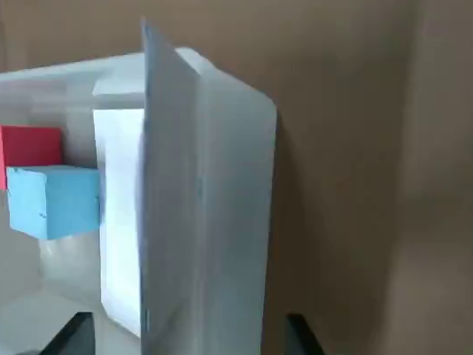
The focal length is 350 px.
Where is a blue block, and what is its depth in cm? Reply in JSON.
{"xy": [53, 201], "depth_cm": 29.4}
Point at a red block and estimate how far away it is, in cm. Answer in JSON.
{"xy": [0, 146], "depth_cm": 31.5}
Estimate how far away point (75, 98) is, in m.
0.305
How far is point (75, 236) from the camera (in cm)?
37.6
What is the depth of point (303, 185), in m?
0.231
